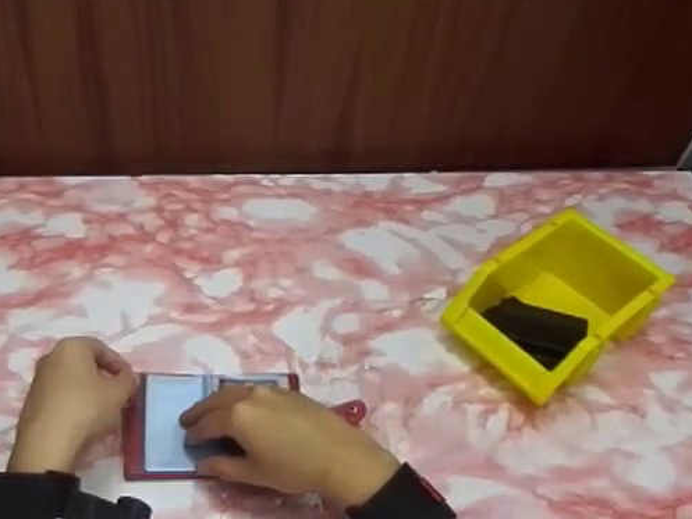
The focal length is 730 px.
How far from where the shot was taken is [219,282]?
2.465 feet

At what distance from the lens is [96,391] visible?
518mm

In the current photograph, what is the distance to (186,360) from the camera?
0.68m

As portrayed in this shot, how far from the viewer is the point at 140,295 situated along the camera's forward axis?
724 mm

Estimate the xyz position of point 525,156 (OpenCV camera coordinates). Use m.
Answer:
(0.225, -0.130, 0.986)

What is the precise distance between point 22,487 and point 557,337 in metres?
0.55

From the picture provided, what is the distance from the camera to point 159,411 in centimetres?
62.7

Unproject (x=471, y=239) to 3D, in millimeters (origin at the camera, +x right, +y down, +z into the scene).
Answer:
(138, -21, 859)

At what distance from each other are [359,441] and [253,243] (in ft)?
1.07

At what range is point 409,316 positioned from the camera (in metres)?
0.76

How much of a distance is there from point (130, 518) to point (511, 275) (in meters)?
0.48

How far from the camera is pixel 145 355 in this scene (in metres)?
0.67

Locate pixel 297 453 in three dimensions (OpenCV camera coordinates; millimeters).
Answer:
(-35, 141, 528)

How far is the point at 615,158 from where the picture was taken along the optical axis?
1.02m

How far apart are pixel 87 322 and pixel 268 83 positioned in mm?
334

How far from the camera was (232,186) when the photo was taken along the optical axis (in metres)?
0.86
